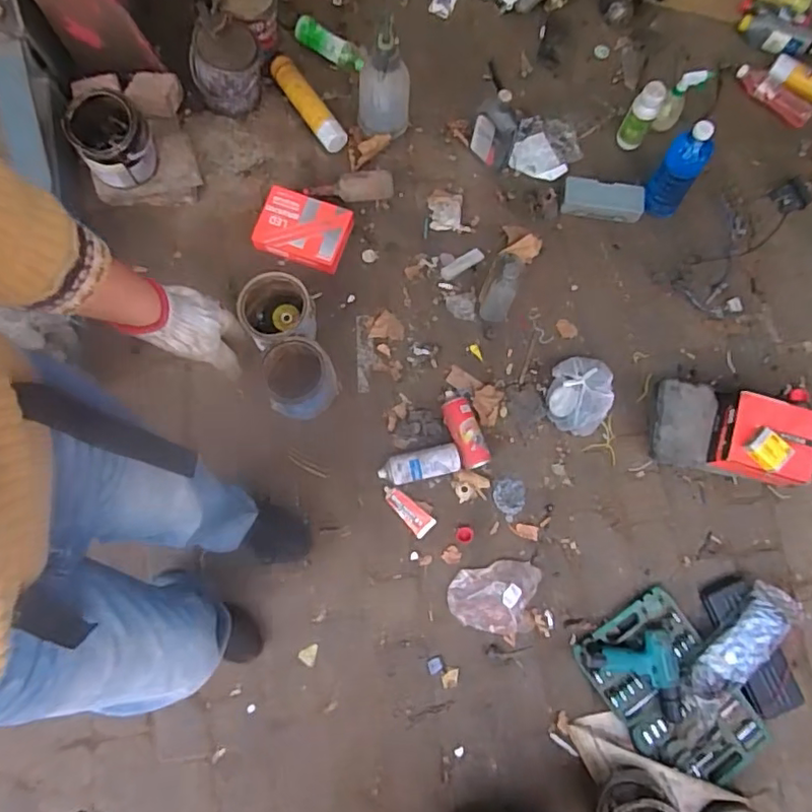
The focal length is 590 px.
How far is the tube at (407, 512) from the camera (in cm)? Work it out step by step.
Opposite edges: (384, 486), (429, 531)
Real size ≈ 14.1 cm
Size in pixels = √((429 - 384)² + (531 - 486)²) = 64 px
Distance from the camera = focal length × real size / size in pixels = 590 × 14.1 / 64 = 130.0 cm
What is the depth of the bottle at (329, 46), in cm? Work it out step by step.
Opposite edges: (295, 23), (363, 67)
Real size ≈ 20.8 cm
Size in pixels = √((363 - 295)² + (67 - 23)²) = 81 px
Distance from the camera = focal length × real size / size in pixels = 590 × 20.8 / 81 = 151.5 cm
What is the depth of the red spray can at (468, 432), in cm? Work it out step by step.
Opposite edges: (450, 397), (480, 467)
Real size ≈ 17.2 cm
Size in pixels = √((480 - 450)² + (467 - 397)²) = 76 px
Distance from the camera = focal length × real size / size in pixels = 590 × 17.2 / 76 = 133.5 cm
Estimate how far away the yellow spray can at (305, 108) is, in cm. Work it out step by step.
Opposite edges: (273, 58), (342, 149)
Real size ≈ 28.7 cm
Size in pixels = √((342 - 273)² + (149 - 58)²) = 114 px
Distance from the camera = focal length × real size / size in pixels = 590 × 28.7 / 114 = 148.5 cm
